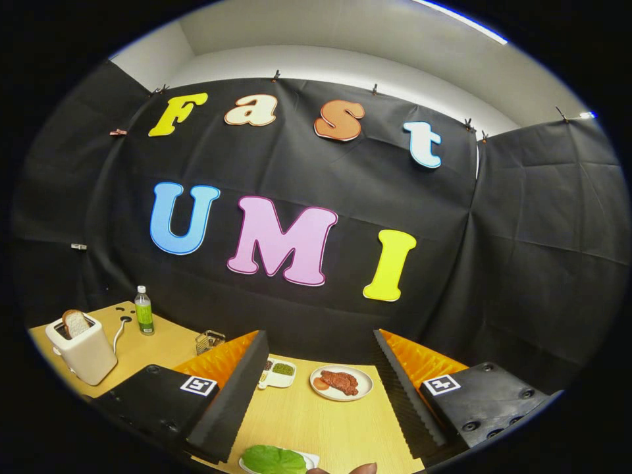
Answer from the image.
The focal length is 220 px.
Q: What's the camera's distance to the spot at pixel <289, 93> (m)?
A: about 0.750 meters
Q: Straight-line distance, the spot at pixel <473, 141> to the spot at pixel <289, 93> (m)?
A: about 0.922 meters
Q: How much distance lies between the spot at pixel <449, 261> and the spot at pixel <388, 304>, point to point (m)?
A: about 0.325 meters
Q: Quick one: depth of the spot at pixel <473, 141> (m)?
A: about 0.769 meters
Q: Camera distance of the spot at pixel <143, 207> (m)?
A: about 0.709 meters
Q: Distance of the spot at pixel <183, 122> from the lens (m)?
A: about 0.726 meters
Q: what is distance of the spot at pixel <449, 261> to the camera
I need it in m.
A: about 0.757 meters
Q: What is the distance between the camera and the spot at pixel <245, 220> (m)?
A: about 0.726 meters
